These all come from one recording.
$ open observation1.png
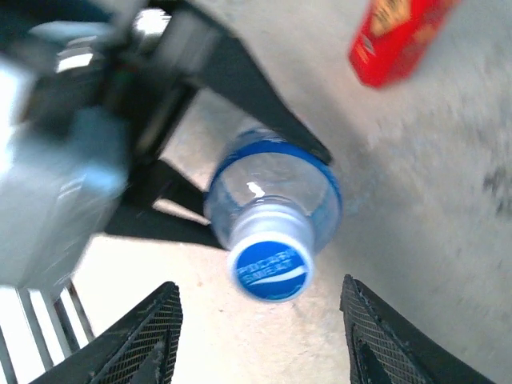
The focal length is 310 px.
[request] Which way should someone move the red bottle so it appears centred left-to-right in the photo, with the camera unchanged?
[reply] left
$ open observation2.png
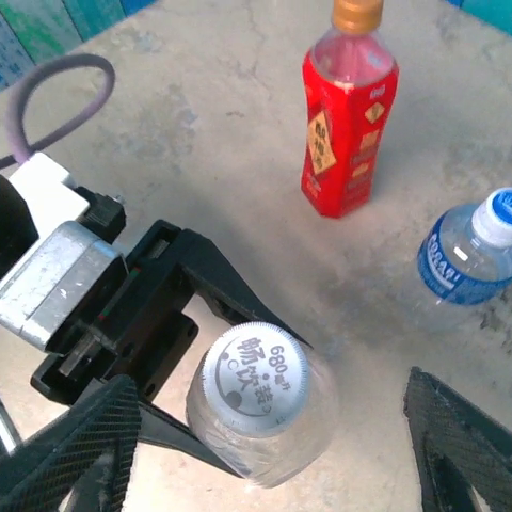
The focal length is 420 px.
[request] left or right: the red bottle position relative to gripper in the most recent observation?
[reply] right
